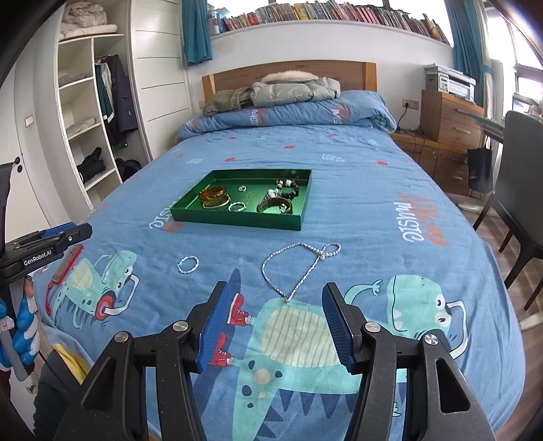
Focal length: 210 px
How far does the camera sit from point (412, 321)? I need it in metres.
0.216 m
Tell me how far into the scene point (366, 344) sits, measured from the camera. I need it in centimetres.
6.5 cm
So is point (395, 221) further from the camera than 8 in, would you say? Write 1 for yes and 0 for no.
1
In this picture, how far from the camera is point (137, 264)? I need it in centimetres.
35.7 cm
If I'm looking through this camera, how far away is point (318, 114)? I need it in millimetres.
1180 mm
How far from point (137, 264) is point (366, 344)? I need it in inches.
17.0 in
